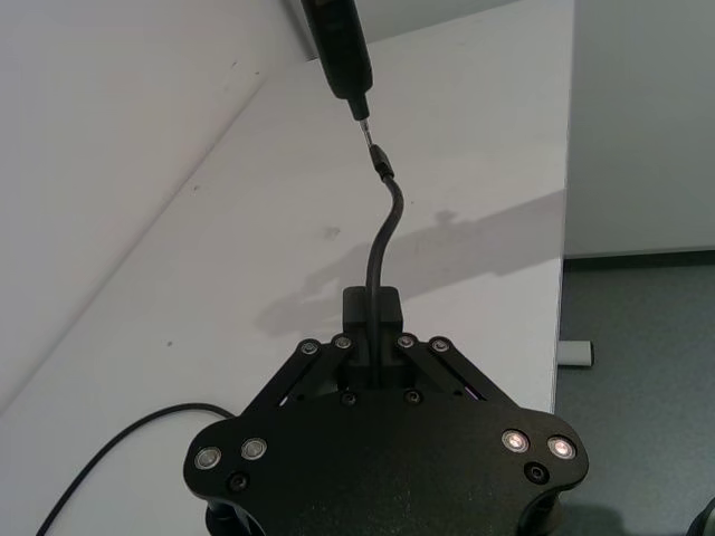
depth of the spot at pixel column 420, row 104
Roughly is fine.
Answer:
around 58 centimetres
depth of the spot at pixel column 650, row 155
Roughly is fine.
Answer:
around 97 centimetres
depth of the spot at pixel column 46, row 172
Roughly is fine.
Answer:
around 54 centimetres
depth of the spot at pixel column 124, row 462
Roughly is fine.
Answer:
around 35 centimetres
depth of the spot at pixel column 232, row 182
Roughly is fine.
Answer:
around 62 centimetres
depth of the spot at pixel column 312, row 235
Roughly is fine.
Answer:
around 47 centimetres
